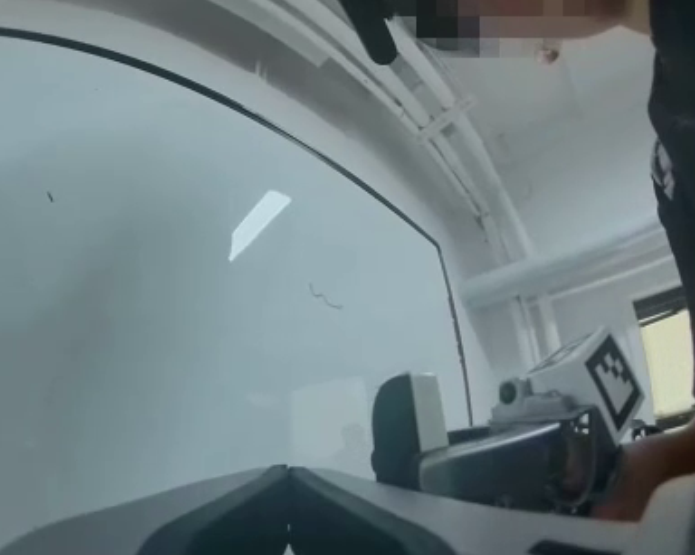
1. how much farther is the surface at (297,291) compared to the surface at (136,308)
143 mm
2. Say whether the surface at (85,501) sits closer to the lens than the surface at (277,308) does. Write 1 for yes and 0 for no.
1
3. In this image, is the surface at (171,228) over 100 mm away from the camera? Write 1 for yes and 0 for no.
1
